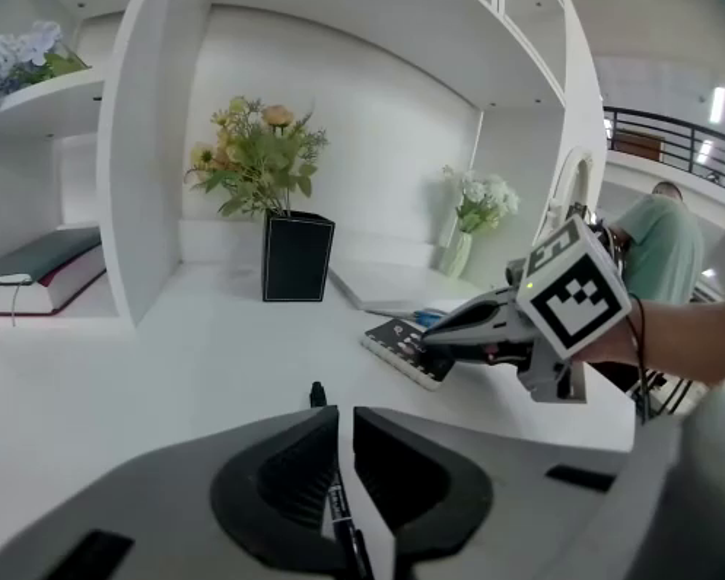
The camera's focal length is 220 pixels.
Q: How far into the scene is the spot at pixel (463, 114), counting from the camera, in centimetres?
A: Approx. 49.0 centimetres
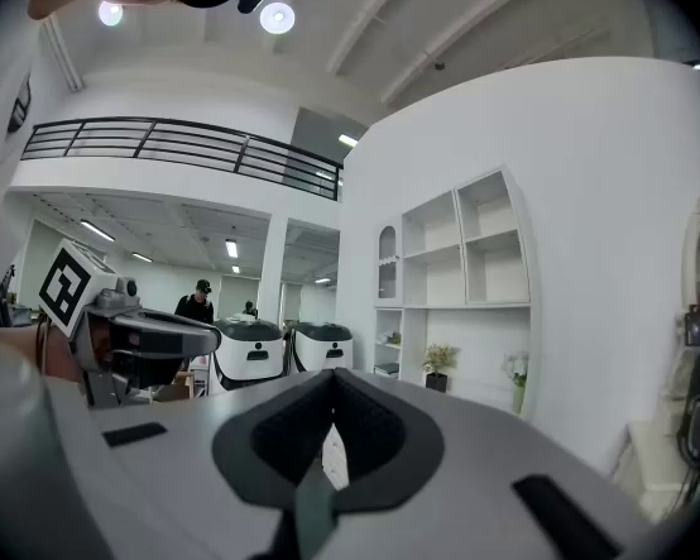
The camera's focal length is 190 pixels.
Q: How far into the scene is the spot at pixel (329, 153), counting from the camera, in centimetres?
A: Approx. 360.0 centimetres
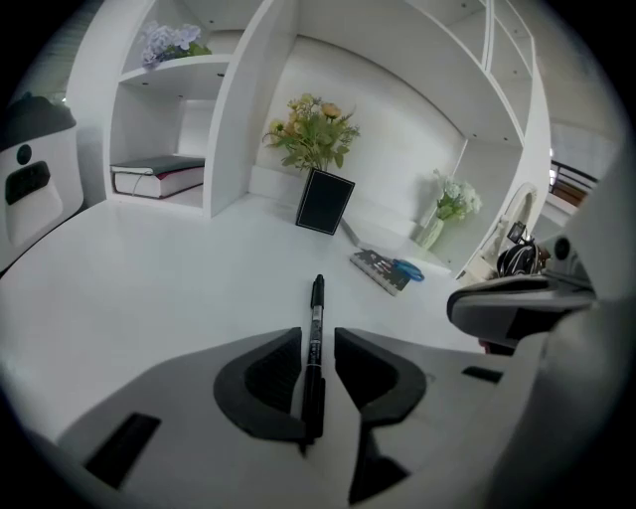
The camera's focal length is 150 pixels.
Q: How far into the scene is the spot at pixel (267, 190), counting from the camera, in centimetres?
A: Approx. 40.8 centimetres
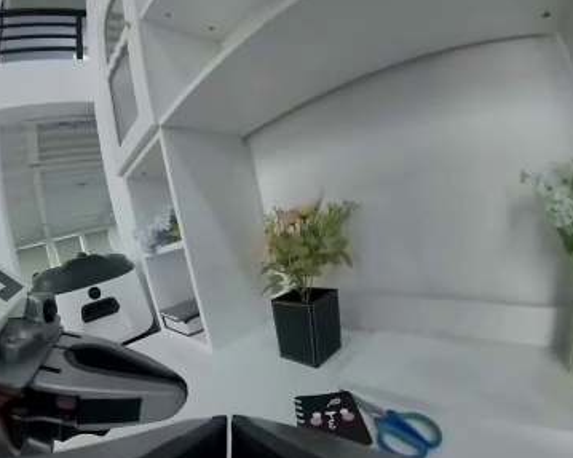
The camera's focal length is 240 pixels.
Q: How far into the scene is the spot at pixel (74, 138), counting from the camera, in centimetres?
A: Approx. 202.8 centimetres
